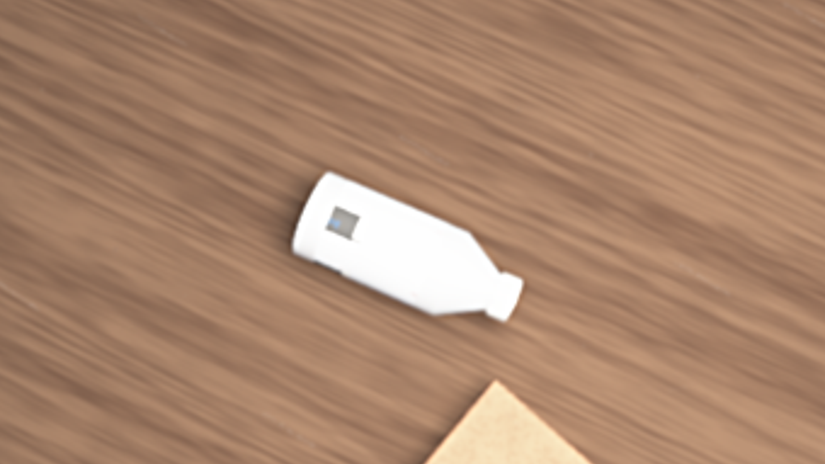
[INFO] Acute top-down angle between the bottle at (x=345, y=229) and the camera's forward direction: 70 degrees
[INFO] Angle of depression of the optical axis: 80 degrees
